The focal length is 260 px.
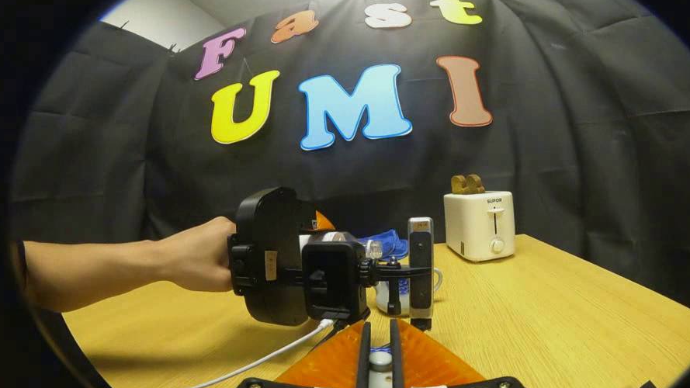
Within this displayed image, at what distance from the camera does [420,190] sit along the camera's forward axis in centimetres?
69.5

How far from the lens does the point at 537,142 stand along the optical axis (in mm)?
597

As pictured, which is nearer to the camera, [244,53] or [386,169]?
[386,169]

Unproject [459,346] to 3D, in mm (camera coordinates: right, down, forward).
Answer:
(114, 178, 191)

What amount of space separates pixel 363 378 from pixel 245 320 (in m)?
0.328

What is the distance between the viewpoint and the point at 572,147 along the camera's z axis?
515 millimetres

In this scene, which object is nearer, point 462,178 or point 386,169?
point 462,178

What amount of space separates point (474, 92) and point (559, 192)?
45.4 centimetres

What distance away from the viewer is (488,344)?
17.8 cm

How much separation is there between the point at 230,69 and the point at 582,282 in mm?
1328

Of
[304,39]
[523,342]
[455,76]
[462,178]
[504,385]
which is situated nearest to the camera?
[504,385]

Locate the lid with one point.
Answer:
(382, 359)

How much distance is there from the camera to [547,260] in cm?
35.9

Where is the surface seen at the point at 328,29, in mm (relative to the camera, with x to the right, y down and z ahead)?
(-95, -760, 803)

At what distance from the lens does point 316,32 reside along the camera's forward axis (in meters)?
0.814

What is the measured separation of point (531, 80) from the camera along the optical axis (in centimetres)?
60.0

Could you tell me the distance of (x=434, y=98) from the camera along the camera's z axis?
0.698 m

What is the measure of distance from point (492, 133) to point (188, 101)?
3.960 feet
